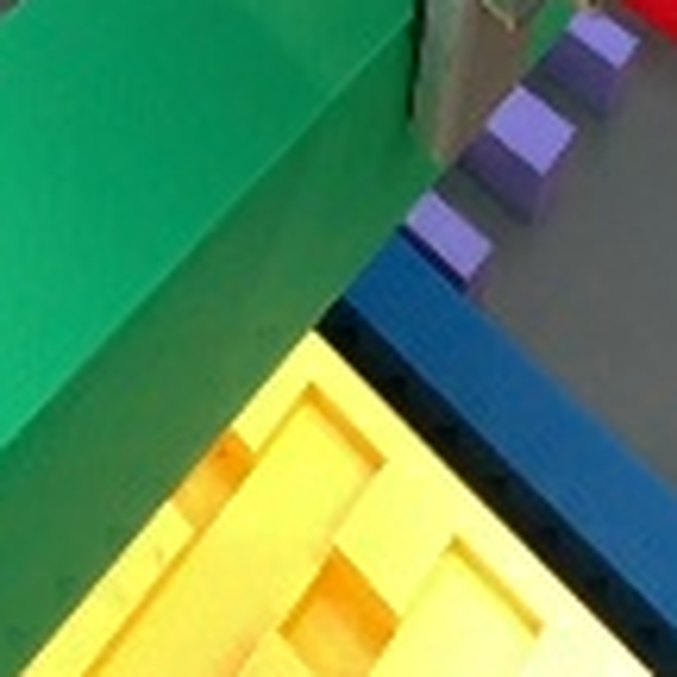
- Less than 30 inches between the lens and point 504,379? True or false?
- true
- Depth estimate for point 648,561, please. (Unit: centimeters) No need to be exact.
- around 40 centimeters
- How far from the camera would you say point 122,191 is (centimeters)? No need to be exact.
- around 12 centimeters
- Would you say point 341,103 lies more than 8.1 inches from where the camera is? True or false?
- false
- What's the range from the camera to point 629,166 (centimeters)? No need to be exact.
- around 53 centimeters
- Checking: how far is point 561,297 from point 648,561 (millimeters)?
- around 122 millimeters
